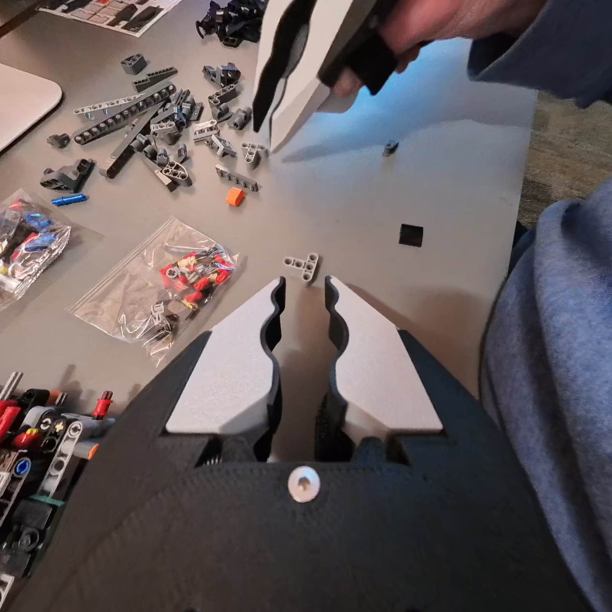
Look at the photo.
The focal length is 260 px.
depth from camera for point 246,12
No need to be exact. 29 cm from the camera.
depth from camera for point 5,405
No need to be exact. 14 cm from the camera.
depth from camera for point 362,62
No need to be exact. 16 cm from the camera.
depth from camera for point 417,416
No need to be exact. 7 cm from the camera.
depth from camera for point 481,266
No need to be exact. 19 cm from the camera.
